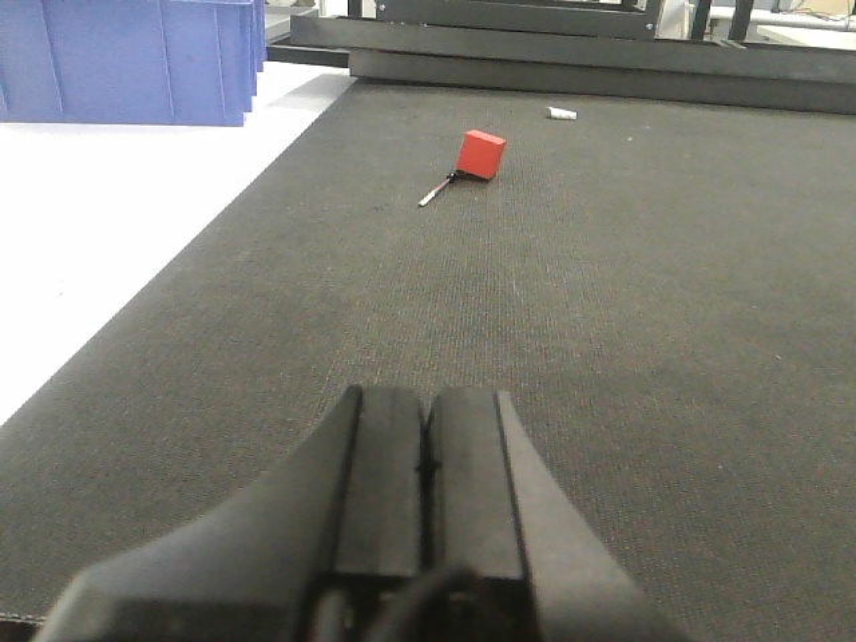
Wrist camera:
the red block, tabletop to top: 4 cm.
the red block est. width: 4 cm.
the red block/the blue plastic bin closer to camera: The red block.
